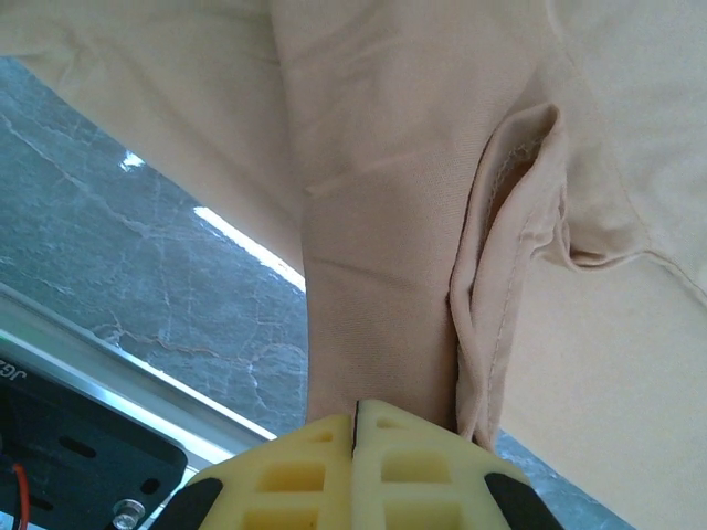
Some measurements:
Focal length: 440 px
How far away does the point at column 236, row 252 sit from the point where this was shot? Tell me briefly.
The distance between the lens and the point at column 236, row 252 is 6.2 inches.
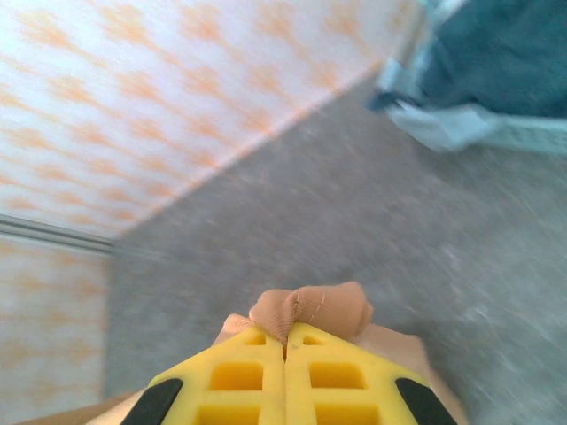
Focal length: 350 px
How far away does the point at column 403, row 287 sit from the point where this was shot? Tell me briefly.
The distance between the lens and the point at column 403, row 287 is 16.3 inches.
